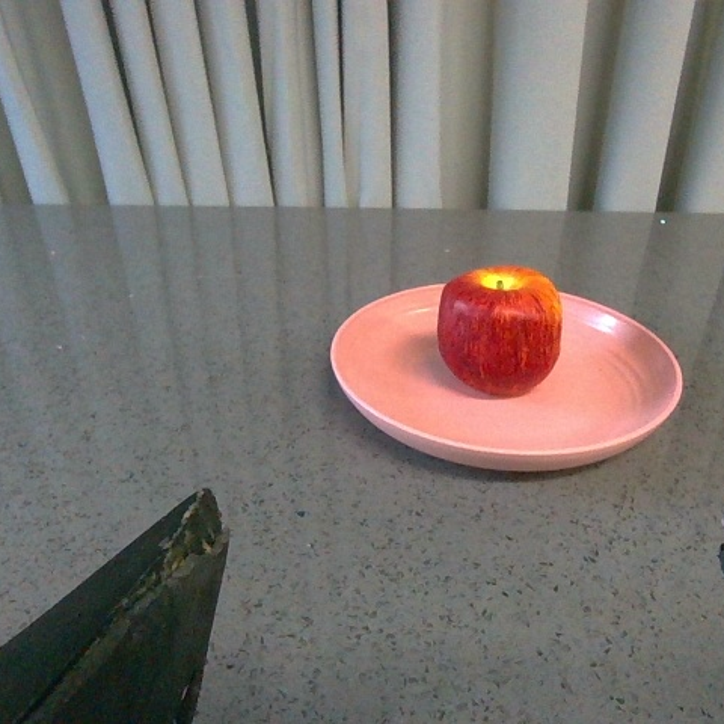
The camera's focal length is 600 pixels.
Check the distance from my fingertips to the apple. Answer in m. Return JSON. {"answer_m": 0.217}
The plate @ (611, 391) within 0.2 metres of the fingers' ends? Return JSON. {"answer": false}
